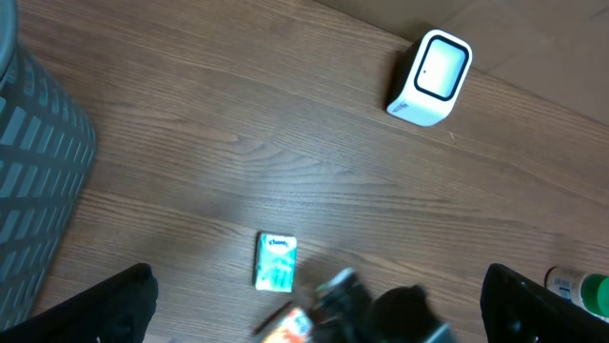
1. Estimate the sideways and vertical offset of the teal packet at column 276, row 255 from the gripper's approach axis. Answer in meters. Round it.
To line the gripper up with the teal packet at column 276, row 255 in its own frame, it should move 0.04 m left and 0.21 m down.
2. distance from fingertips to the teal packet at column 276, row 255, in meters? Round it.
roughly 0.34 m
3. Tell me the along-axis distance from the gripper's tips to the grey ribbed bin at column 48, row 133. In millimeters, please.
164 mm forward.
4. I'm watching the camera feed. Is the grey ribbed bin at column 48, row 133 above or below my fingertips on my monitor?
In the picture, the grey ribbed bin at column 48, row 133 is above the fingertips.
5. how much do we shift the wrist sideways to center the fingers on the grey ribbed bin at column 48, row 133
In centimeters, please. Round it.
For the grey ribbed bin at column 48, row 133: 21 cm left.
